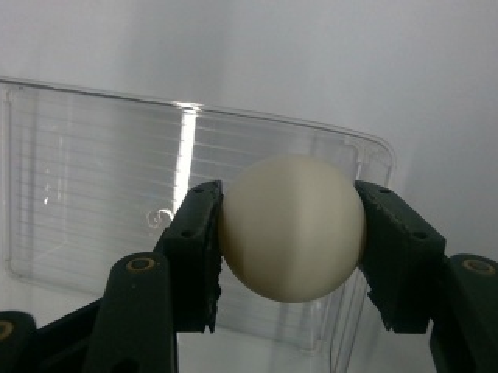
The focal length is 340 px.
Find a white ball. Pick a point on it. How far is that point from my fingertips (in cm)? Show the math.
Where the fingertips would meet: at (287, 209), depth ≈ 11.4 cm
White ball: at (293, 221), depth ≈ 8.2 cm
Forward = object depth - fingertip depth = 8.2 - 11.4 = -3.2 cm
Right of the fingertips ≈ -0.1 cm
Down from the fingertips ≈ 0.1 cm
Straight-line distance = √(forward² + right² + down²) = √((-3.2)² + (-0.1)² + 0.1²) = 3.2 cm
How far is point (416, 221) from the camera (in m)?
0.078
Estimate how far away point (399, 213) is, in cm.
8.2
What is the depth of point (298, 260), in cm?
8.2
